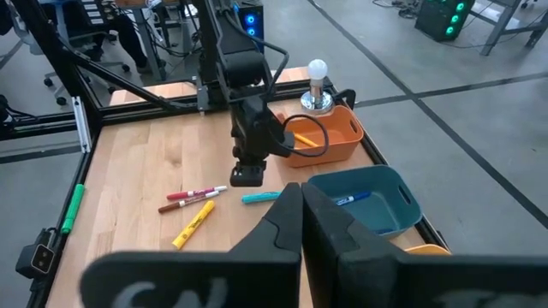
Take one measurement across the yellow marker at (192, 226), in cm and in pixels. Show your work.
Physical size ≈ 11.6 cm
Edge pixels: (175, 246), (213, 202)
Size in pixels = √((213 − 175)² + (246 − 202)²) = 58 px
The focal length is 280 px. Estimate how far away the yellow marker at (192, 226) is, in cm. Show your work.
Depth = focal length × physical size ÷ size in pixels = 280 × 11.6 ÷ 58 = 56.0 cm
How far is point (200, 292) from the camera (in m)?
0.034
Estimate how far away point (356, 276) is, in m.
0.052
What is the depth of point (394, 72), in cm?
260.2
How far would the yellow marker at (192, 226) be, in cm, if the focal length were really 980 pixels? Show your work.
Depth = focal length × physical size ÷ size in pixels = 980 × 11.6 ÷ 58 = 196.0 cm
